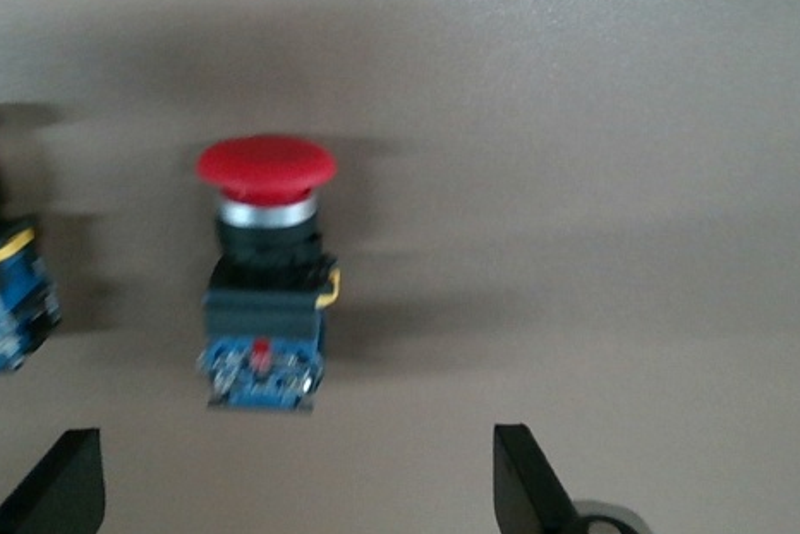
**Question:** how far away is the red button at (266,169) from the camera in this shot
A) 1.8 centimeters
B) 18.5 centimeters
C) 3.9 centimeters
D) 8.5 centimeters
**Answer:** B) 18.5 centimeters

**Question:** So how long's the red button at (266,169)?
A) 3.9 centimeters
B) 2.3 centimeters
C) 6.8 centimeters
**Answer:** A) 3.9 centimeters

